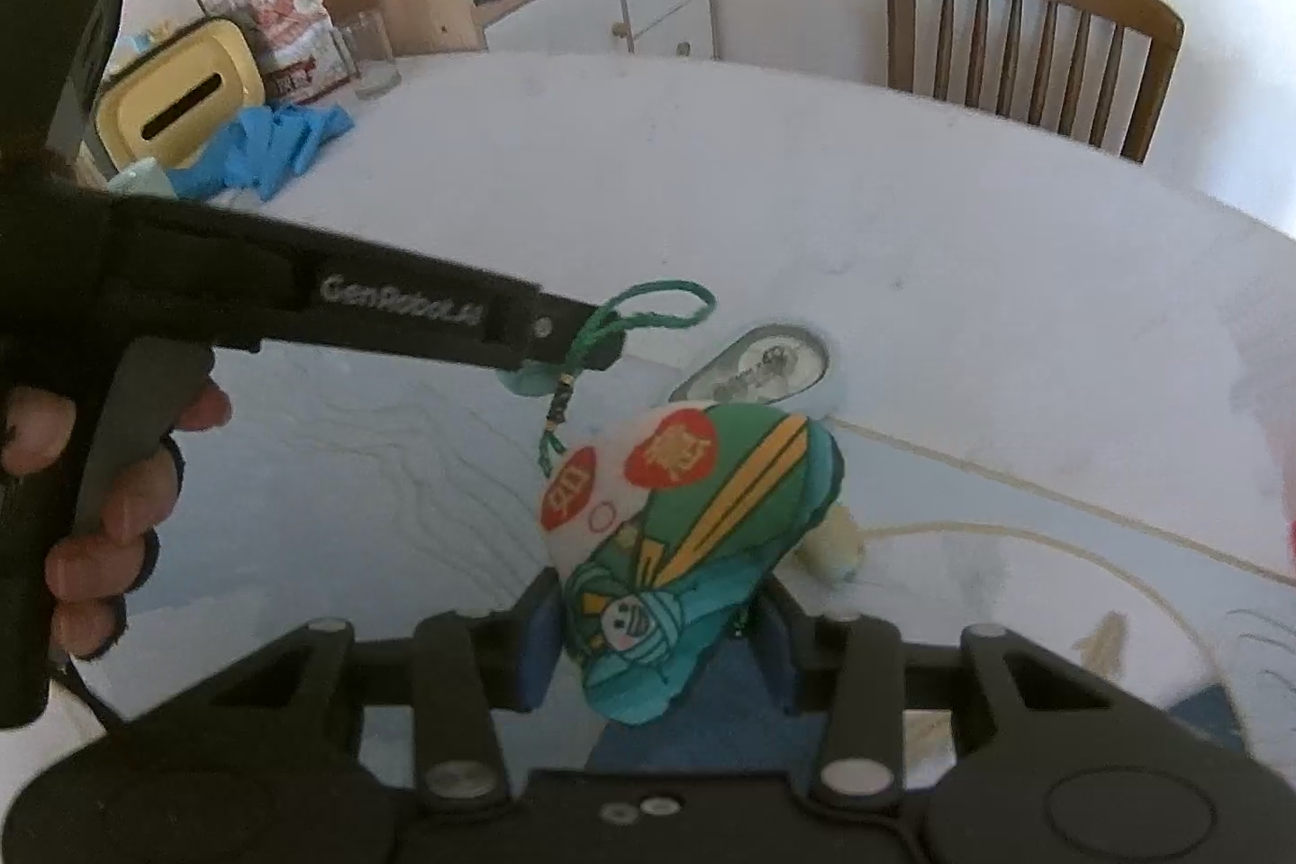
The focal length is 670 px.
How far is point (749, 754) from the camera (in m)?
0.188
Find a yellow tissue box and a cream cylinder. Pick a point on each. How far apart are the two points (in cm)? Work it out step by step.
Yellow tissue box: pixel (177, 104), depth: about 45.7 cm
Cream cylinder: pixel (835, 545), depth: about 20.9 cm
Gap across the image: about 62.3 cm
Depth gap = 45.7 - 20.9 = 24.8 cm
Total distance = sqrt(gap across the image^2 + depth gap^2) = sqrt(62.3^2 + 24.8^2) = 67.1 cm
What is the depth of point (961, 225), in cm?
32.5
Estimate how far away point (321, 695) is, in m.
0.068
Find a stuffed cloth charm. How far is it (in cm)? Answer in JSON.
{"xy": [686, 518], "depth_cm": 12.6}
